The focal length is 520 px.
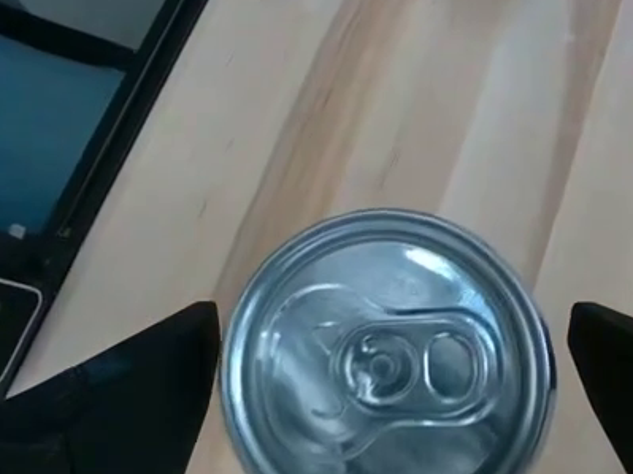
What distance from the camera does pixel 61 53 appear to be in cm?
26.5

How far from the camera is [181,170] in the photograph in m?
0.24

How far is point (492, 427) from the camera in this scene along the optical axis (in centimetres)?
8.3

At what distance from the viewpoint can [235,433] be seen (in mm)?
89

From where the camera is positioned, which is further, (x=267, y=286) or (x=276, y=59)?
(x=276, y=59)

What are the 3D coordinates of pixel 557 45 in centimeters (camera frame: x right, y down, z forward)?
(10.9, -8.7, 22.5)

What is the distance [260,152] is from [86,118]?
87mm

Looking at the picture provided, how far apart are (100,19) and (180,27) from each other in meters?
0.04

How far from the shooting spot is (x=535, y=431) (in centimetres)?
8.3

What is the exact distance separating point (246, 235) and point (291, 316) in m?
0.14

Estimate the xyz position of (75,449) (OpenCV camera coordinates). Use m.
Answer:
(-0.029, 0.025, 0.063)

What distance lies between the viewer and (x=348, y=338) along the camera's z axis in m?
0.09

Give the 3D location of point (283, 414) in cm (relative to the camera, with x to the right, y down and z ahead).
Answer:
(-0.5, 3.0, 8.8)

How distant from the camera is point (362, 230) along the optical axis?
0.306 feet

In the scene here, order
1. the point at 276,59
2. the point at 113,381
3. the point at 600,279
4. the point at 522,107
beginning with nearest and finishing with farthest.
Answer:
the point at 113,381
the point at 600,279
the point at 522,107
the point at 276,59

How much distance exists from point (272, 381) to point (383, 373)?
19 mm

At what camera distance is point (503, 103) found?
0.22 m

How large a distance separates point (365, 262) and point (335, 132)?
0.15 metres

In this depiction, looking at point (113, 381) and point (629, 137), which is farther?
point (629, 137)

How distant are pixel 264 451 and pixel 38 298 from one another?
16.4 cm

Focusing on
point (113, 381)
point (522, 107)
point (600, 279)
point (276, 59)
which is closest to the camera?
point (113, 381)

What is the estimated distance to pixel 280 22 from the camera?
0.25m
